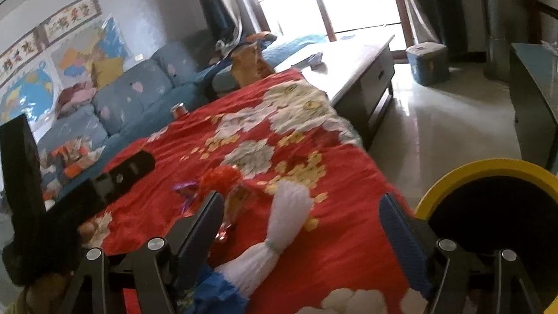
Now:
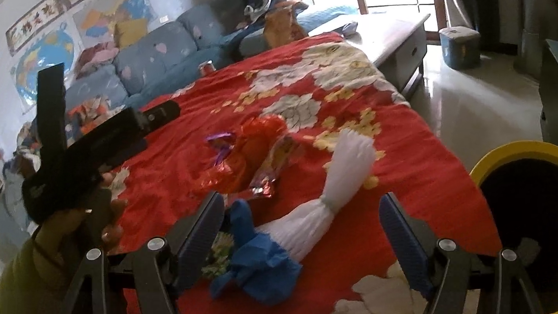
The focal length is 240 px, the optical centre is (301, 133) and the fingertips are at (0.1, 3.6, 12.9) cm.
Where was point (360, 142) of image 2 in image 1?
[291, 193]
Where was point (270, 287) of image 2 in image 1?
out of view
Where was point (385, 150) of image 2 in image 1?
[328, 192]
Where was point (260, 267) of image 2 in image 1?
[213, 301]
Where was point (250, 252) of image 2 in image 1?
[206, 288]
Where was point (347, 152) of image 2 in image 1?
[281, 202]
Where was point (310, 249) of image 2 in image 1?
[258, 285]
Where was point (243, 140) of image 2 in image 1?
[203, 190]
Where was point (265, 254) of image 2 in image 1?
[216, 290]
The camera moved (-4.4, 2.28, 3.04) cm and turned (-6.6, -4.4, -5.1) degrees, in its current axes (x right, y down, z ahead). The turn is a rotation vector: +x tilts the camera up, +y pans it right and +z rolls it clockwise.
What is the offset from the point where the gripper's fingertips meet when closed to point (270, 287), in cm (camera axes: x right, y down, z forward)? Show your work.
Same point in image 1: out of view, so can't triangulate
Depth ≈ 14.0 cm
Right of the camera ≈ -2.2 cm
Down from the camera ≈ 10.6 cm
Offset = (right, down, depth) − fingertips = (-2.2, 10.6, 14.0) − (0.1, 3.6, 12.9) = (-2.3, 7.0, 1.1) cm
Between the fingers? no
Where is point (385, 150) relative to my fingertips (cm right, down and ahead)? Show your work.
Same point in image 1: (328, 192)
Lens distortion: too large to triangulate
Depth ≈ 25.3 cm
Right of the camera ≈ 9.3 cm
Down from the camera ≈ 1.9 cm
Offset = (right, down, depth) − fingertips = (9.3, 1.9, 25.3) − (0.1, 3.6, 12.9) = (9.2, -1.7, 12.4) cm
Between the fingers? no
